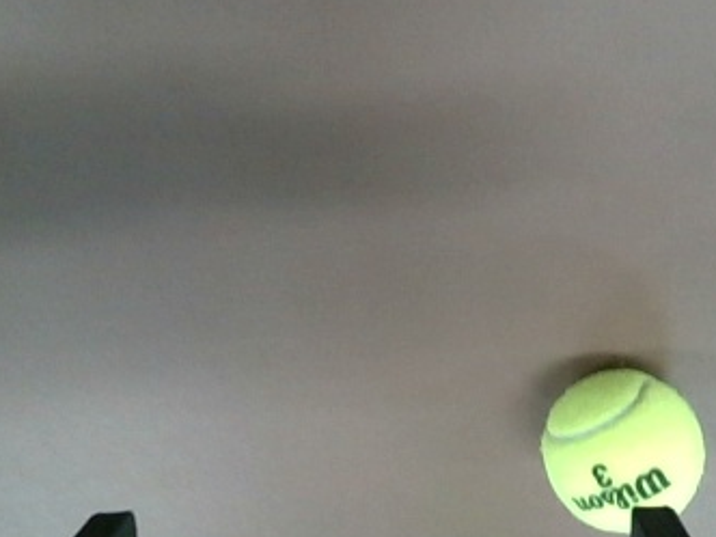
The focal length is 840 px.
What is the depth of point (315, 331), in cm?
36.6
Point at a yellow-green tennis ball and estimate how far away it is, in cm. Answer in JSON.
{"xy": [624, 436], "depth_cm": 33.0}
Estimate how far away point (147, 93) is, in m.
0.305
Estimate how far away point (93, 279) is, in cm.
35.4
